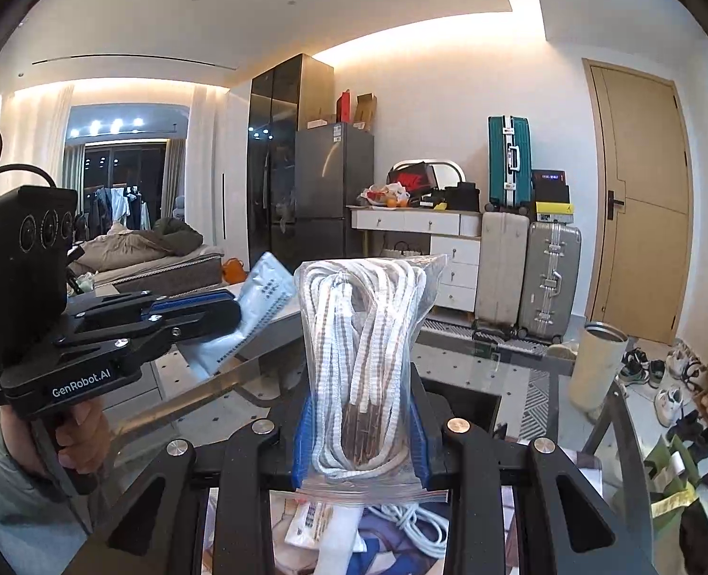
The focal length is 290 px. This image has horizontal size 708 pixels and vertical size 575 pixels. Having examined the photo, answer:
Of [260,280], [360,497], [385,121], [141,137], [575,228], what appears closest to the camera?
[360,497]

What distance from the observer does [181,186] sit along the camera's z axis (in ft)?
12.315

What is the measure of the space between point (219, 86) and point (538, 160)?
3.650 metres

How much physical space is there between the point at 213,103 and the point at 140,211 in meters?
2.200

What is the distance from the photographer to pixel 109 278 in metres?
1.209

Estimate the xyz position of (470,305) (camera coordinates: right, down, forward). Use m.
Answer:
(0.755, 0.113, 1.793)

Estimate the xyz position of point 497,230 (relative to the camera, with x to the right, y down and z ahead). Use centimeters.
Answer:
(85.6, -35.1, 157.5)

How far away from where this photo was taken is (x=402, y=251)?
6.759 ft

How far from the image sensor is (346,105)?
222.0cm

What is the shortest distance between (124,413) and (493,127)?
216.5 cm

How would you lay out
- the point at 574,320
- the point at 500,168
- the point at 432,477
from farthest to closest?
the point at 574,320
the point at 500,168
the point at 432,477

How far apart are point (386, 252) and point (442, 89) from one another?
1.499 m

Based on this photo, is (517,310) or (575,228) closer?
(575,228)

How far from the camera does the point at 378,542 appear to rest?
0.181m

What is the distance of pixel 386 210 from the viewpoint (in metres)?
1.986

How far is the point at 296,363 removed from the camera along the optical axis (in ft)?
1.760

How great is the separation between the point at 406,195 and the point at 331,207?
1.902ft

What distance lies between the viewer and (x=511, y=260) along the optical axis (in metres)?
1.561

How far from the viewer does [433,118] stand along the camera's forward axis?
2.057 metres

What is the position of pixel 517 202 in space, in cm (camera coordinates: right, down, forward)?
(98.4, -52.5, 151.4)

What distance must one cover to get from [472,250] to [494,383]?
1425 millimetres

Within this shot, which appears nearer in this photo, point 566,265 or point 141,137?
point 566,265

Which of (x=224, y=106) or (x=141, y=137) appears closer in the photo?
(x=224, y=106)
